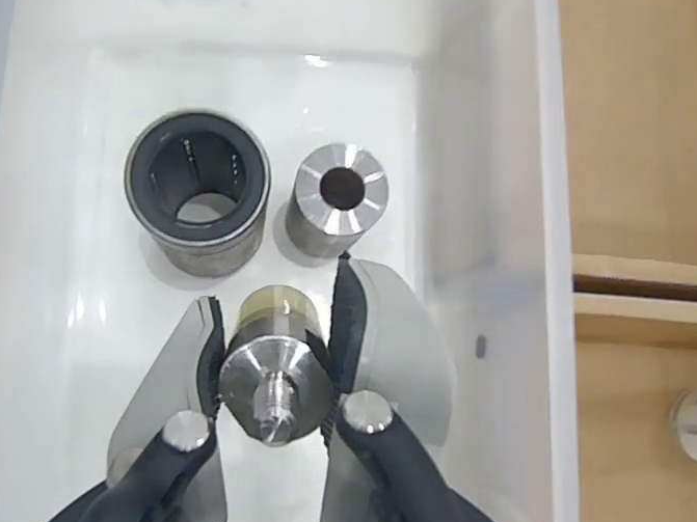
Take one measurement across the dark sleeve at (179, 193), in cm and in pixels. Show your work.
Physical size ~ 4.9 cm
Endpoints: (126, 193), (268, 193)
Size in the image = 268 - 126 = 142 px
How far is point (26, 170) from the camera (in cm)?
23.7
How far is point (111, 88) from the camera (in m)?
0.25
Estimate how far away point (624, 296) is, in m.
0.18
